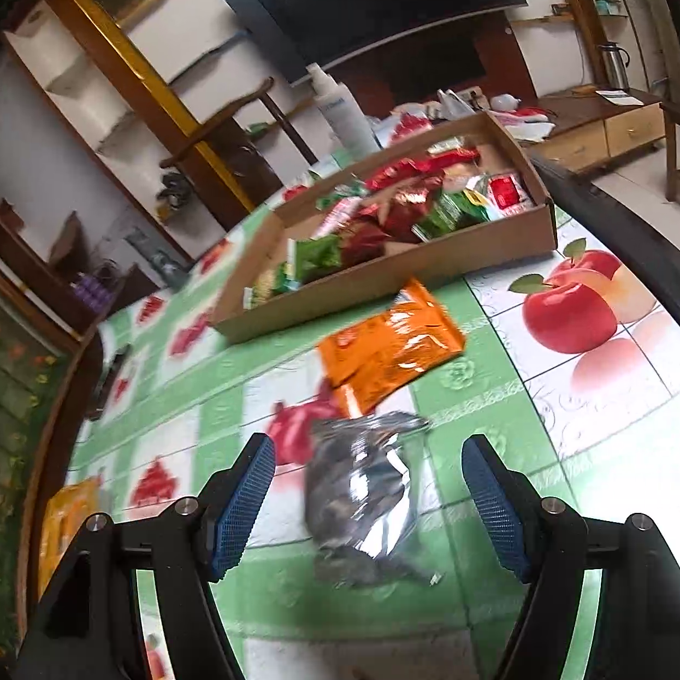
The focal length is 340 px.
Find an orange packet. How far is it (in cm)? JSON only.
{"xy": [392, 347], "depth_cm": 19.2}
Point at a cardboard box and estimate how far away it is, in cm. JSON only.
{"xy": [390, 270], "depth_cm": 21.6}
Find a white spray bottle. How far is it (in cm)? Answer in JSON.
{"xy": [343, 112], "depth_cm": 33.7}
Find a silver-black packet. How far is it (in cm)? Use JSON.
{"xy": [362, 500], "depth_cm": 14.2}
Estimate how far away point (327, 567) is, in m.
0.148
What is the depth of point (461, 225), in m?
0.195
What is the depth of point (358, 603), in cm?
12.9
